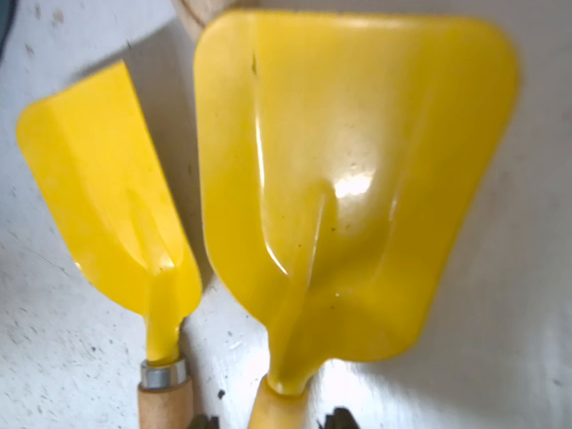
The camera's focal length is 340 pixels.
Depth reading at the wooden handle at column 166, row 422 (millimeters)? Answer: 123
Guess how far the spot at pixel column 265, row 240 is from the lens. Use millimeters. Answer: 103
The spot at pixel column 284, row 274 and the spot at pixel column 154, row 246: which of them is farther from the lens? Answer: spot at pixel column 154, row 246
